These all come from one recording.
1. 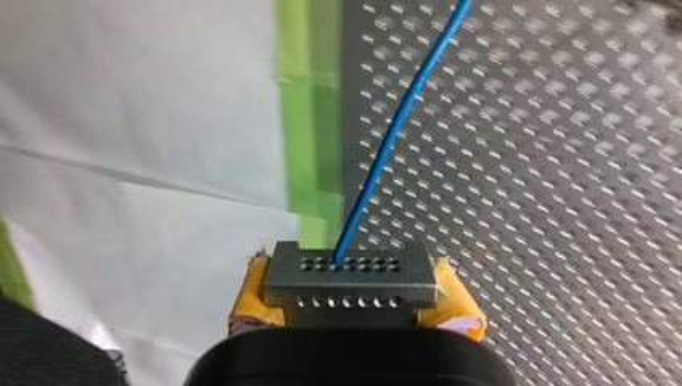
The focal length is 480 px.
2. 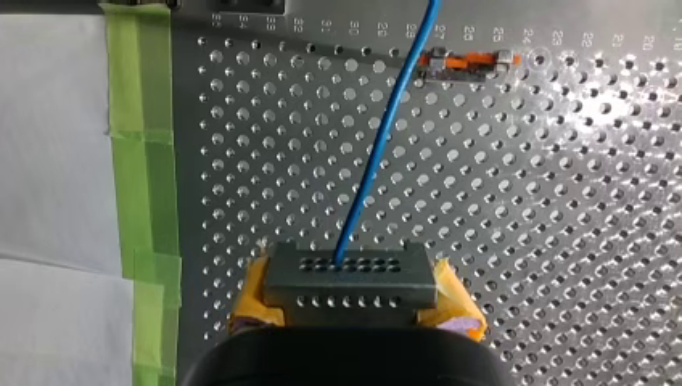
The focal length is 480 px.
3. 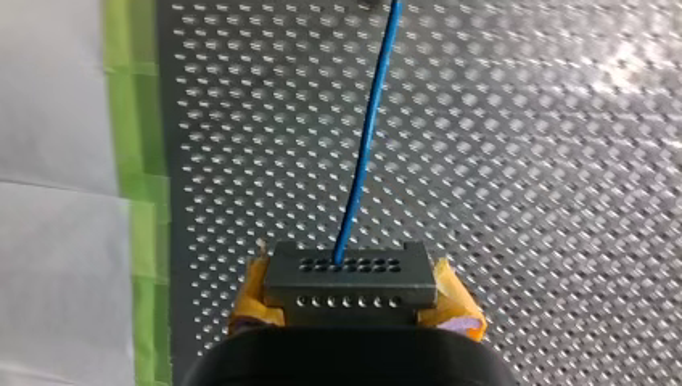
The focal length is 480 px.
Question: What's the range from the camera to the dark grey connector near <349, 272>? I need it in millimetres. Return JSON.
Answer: {"answer_mm": 120}

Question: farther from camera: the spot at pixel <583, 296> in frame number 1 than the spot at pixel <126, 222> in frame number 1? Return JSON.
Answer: {"answer": false}

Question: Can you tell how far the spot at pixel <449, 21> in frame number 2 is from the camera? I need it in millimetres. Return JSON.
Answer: {"answer_mm": 337}

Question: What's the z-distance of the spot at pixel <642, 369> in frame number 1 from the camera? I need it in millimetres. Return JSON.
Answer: {"answer_mm": 410}

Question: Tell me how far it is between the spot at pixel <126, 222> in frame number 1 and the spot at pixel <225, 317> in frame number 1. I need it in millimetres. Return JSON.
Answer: {"answer_mm": 148}

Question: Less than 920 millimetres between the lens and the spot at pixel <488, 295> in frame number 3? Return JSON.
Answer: {"answer": true}

